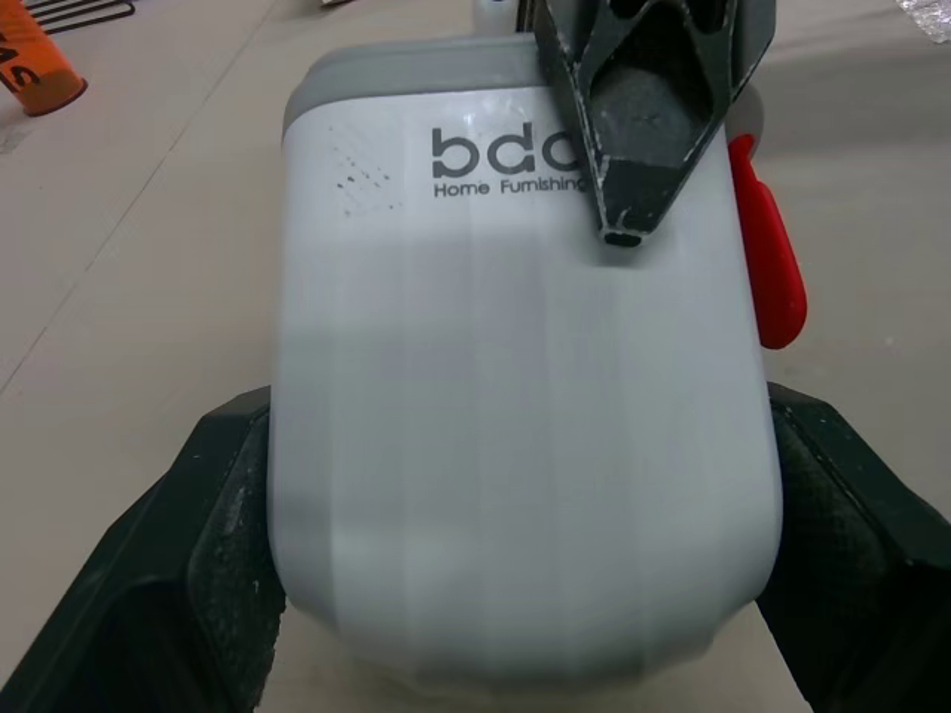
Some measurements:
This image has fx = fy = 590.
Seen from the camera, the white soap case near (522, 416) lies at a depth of 63 mm.
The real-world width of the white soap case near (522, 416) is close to 57 mm.
